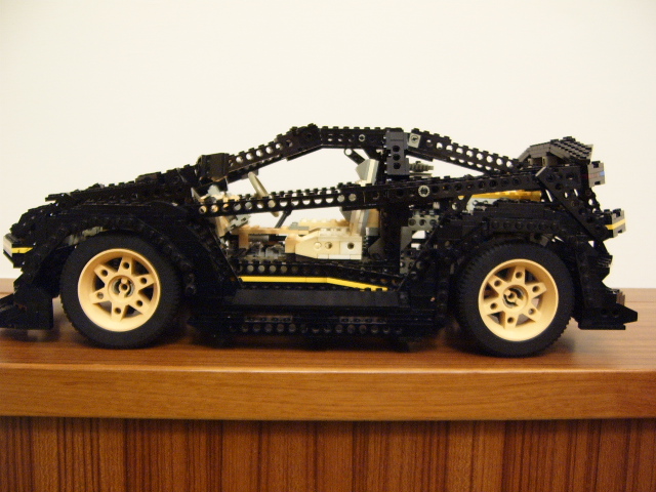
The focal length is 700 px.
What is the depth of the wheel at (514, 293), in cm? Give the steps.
Edges: (454, 299), (574, 299)
Real span ≈ 8.4 cm
Span in the image = 574 − 454 = 120 px
Distance from the camera = focal length × real span / span in the image = 700 × 8.4 / 120 = 49.0 cm
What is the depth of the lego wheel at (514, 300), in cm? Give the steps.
Edges: (454, 300), (573, 300)
Real span ≈ 8.4 cm
Span in the image = 573 − 454 = 119 px
Distance from the camera = focal length × real span / span in the image = 700 × 8.4 / 119 = 49.4 cm
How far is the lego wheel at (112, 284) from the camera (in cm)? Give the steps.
Edges: (59, 291), (180, 291)
Real span ≈ 8.4 cm
Span in the image = 180 − 59 = 121 px
Distance from the camera = focal length × real span / span in the image = 700 × 8.4 / 121 = 48.6 cm
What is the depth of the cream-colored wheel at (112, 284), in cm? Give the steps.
Edges: (59, 290), (180, 290)
Real span ≈ 8.4 cm
Span in the image = 180 − 59 = 121 px
Distance from the camera = focal length × real span / span in the image = 700 × 8.4 / 121 = 48.6 cm
